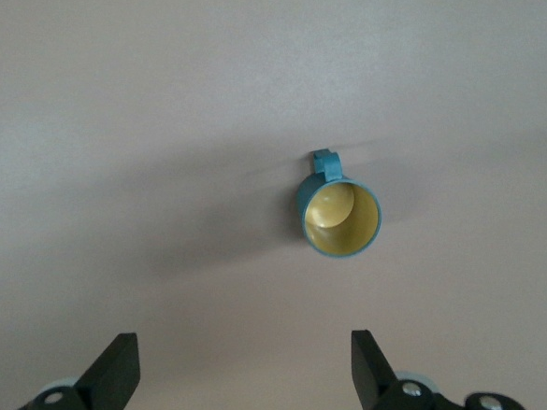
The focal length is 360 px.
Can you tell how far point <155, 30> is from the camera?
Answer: 41.2 cm
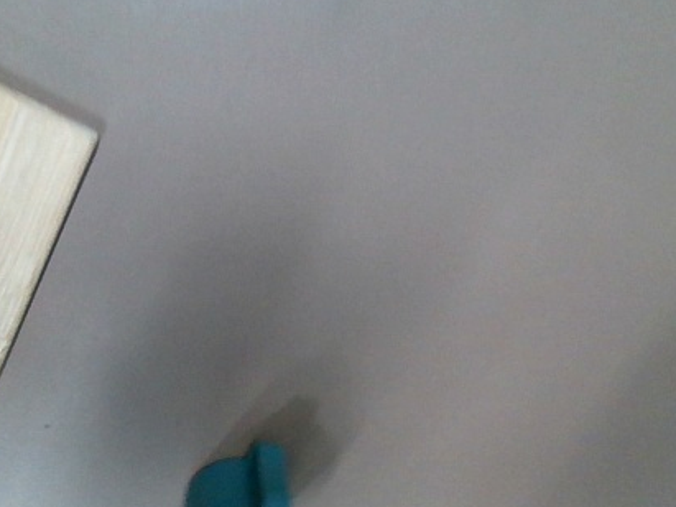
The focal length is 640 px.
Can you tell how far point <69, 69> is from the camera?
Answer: 35.1 cm
